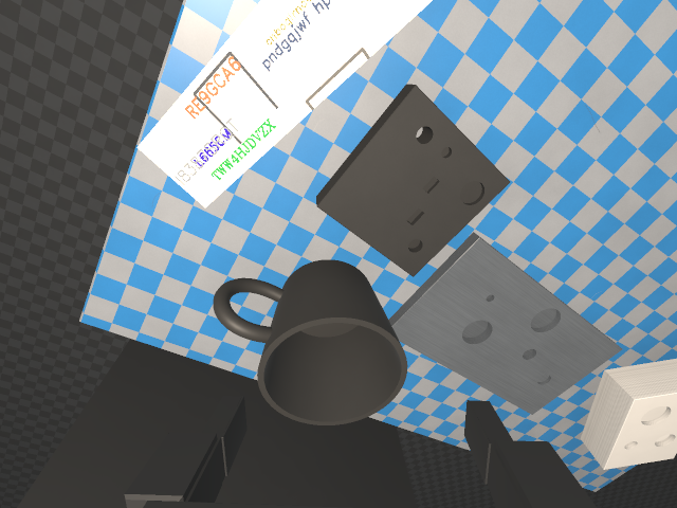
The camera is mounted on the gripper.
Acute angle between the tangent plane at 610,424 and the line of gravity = 0 degrees
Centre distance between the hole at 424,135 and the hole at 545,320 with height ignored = 20 cm
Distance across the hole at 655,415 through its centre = 3 cm
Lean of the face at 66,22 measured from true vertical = 90 degrees
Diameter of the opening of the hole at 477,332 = 3 cm
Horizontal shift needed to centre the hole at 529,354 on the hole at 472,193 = 18 cm
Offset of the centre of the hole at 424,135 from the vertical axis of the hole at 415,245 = 7 cm
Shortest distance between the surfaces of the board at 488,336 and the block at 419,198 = 2 cm
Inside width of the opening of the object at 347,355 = 8 cm
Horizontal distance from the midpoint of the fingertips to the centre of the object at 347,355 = 2 cm
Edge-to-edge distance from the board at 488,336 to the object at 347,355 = 2 cm
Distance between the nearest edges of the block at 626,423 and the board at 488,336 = 3 cm
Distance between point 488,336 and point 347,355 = 13 cm
